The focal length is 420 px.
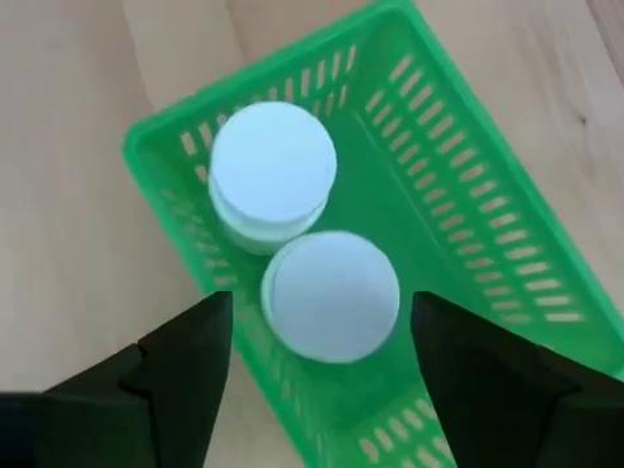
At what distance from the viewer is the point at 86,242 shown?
17.9 centimetres

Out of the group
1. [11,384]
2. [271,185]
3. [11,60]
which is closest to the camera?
[271,185]

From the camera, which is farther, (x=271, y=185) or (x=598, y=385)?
(x=271, y=185)

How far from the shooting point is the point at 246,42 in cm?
20.3

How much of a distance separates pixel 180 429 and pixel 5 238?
16.4 centimetres

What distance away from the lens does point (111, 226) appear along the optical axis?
18.1 cm

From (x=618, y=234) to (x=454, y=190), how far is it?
97 mm

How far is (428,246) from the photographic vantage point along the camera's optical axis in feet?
0.655

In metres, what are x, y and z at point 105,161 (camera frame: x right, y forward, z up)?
(-0.094, 0.185, 0.033)

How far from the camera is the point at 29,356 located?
0.168 meters

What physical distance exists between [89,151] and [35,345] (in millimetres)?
87

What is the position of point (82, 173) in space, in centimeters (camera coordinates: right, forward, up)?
(-10.3, 18.3, 2.7)

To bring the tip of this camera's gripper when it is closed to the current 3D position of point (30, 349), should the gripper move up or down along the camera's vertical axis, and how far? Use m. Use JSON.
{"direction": "down", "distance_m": 0.028}

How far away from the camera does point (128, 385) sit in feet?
0.192

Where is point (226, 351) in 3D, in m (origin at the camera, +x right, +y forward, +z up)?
(-0.017, 0.084, -0.024)

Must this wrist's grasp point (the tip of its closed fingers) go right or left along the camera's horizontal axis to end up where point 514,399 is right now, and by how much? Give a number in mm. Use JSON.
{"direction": "right", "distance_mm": 28}

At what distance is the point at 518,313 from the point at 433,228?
2.00 inches

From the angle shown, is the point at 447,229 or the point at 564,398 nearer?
the point at 564,398

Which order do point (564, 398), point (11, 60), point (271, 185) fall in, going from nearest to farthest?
point (564, 398) → point (271, 185) → point (11, 60)

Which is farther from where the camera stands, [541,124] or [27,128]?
[541,124]

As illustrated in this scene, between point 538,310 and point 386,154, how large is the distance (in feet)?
0.305

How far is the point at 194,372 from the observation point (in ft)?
0.222

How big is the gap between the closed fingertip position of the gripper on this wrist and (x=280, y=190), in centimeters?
3.9

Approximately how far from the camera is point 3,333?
168mm

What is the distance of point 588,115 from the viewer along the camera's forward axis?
8.73 inches

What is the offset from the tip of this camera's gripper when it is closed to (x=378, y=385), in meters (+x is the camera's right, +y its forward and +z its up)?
(0.026, 0.076, -0.046)

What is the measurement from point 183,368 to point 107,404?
25mm
